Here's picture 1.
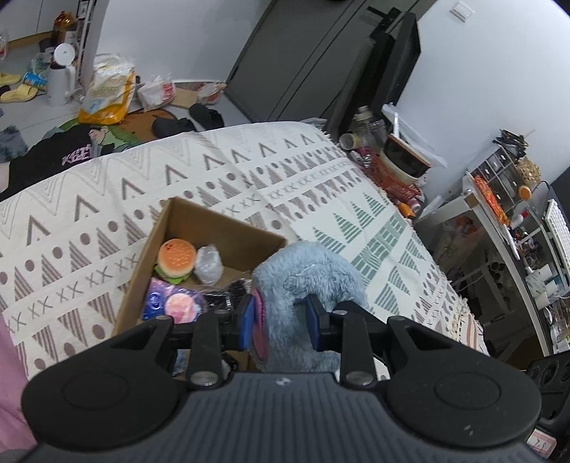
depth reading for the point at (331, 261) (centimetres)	16.0
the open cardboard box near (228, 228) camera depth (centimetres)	31.3
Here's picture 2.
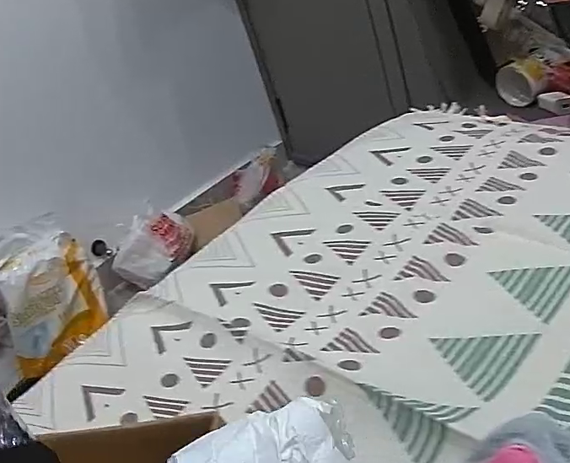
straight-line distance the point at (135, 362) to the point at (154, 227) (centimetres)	98.7
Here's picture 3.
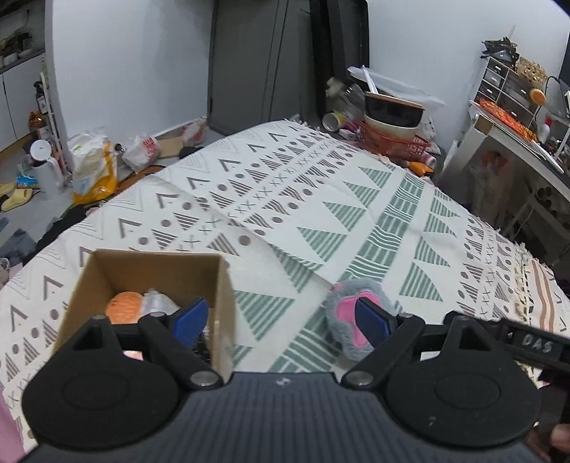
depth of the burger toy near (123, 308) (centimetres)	24.9
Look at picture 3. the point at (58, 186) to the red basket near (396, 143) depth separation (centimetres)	37.4
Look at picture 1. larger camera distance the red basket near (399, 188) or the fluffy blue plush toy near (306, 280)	red basket
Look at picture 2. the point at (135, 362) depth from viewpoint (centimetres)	51.8
